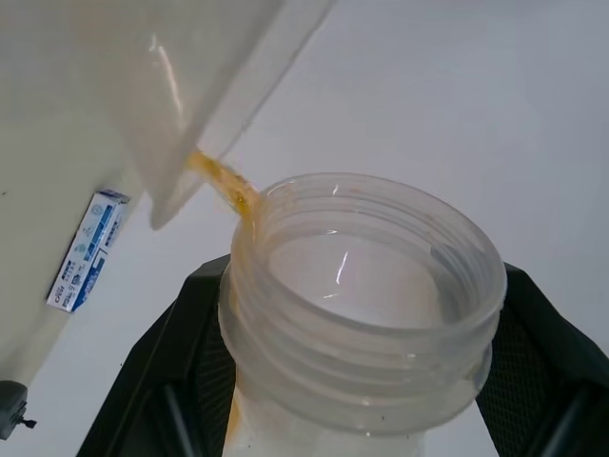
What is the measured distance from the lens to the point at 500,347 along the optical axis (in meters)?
0.074

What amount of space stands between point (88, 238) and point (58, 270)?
0.060m

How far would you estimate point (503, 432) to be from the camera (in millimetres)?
72

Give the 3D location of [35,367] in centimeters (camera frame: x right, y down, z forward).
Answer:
(-40.0, 21.3, 56.2)

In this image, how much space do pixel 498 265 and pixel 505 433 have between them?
0.106ft

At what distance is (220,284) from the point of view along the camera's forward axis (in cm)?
7.4

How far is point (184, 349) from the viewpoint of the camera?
61mm

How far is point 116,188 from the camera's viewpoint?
518 mm

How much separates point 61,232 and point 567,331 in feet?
1.531

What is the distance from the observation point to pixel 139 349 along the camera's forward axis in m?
0.063

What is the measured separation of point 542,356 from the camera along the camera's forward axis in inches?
2.53

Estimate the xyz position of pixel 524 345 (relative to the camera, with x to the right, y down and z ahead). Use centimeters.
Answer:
(4.1, 2.1, 6.8)

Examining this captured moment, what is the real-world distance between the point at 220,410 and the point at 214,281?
0.024 m

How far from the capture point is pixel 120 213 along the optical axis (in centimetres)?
47.4
